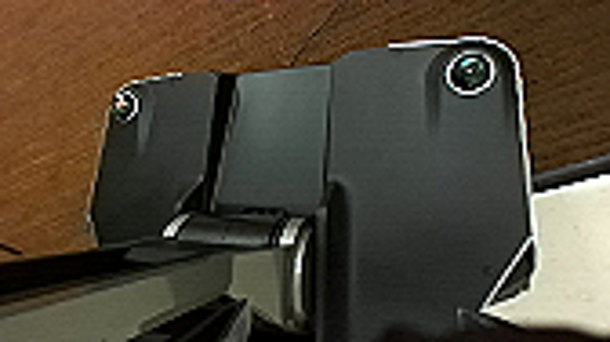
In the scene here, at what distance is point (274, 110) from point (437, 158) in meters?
0.249

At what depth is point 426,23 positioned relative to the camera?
0.658m

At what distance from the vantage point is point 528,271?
36.4 cm

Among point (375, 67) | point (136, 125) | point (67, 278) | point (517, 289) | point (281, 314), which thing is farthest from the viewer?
point (136, 125)

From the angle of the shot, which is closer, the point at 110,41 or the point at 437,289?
the point at 437,289

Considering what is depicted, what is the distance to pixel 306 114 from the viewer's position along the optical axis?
0.492 m

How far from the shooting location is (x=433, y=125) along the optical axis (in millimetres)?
406

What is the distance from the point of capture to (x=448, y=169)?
0.393m

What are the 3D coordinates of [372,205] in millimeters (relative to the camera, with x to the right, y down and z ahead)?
(84, 43, 407)

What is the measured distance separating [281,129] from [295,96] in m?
0.054

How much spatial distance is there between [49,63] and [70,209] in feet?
1.557

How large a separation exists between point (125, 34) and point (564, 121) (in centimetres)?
106.8

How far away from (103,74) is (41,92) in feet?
0.861

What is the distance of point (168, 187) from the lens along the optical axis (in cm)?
51.0

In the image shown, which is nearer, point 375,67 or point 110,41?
point 375,67

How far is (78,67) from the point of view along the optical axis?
3.226 ft

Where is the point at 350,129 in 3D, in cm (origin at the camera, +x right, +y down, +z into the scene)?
(6.2, -5.6, 43.6)

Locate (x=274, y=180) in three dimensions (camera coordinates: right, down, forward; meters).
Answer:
(-0.044, 0.014, 0.486)

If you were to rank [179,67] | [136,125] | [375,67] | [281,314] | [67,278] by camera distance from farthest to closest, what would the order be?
[179,67] → [136,125] → [375,67] → [281,314] → [67,278]

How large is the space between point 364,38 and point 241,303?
688mm

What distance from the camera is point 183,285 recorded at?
7.77 inches

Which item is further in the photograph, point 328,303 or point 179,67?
point 179,67

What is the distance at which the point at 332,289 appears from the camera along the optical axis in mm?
396
